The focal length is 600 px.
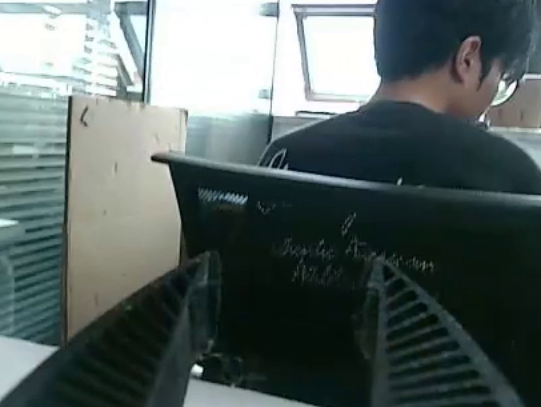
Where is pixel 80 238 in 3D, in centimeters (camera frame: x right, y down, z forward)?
(-34.7, 6.3, 109.9)

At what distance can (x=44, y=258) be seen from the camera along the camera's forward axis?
1.17 m

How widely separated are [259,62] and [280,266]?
1434 mm

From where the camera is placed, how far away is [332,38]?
209.0 cm

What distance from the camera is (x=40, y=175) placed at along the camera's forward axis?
1.15m

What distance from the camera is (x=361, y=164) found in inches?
28.82

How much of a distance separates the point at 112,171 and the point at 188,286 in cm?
110.7

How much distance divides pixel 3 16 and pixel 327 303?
2.635 feet

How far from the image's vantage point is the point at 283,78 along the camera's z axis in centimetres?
208.2

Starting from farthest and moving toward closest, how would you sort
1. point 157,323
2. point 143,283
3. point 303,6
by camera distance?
point 303,6, point 143,283, point 157,323

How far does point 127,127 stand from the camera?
1.22 metres

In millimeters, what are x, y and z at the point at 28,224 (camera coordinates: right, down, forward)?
(-456, 40, 1134)

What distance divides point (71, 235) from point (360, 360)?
65.7 centimetres

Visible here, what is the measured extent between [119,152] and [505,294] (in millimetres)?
860

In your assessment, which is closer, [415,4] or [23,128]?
[415,4]

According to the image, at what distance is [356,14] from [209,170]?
1.61 meters

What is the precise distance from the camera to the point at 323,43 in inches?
82.93

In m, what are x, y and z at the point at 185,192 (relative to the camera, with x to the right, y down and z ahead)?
(-0.087, -0.011, 0.614)

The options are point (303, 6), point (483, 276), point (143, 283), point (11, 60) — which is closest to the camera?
point (483, 276)

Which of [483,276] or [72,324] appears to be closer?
[483,276]

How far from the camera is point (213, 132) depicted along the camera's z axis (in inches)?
66.02

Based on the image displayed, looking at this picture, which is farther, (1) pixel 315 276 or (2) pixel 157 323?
(1) pixel 315 276

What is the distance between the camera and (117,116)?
1186mm
